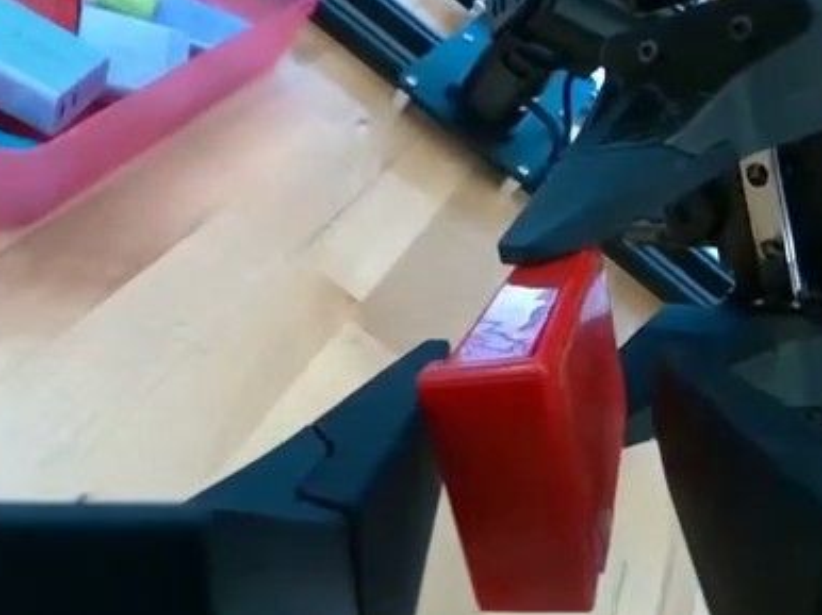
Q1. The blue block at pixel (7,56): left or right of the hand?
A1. left

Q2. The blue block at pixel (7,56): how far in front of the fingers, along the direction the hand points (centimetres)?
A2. 22.2 cm

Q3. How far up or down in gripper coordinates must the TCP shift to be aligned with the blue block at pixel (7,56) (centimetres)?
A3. 3.3 cm up

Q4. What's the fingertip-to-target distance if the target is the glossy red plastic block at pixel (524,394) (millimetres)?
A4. 32 mm

